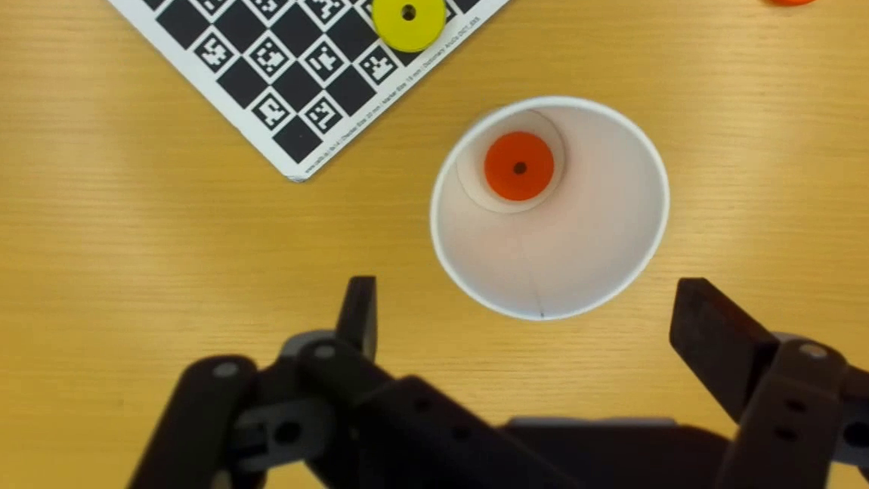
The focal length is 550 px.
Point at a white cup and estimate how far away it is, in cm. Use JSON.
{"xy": [542, 255], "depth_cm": 26.2}
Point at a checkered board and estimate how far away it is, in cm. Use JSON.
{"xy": [250, 11], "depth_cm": 28.0}
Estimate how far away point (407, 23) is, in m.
0.275
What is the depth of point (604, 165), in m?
0.248
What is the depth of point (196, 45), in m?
0.285
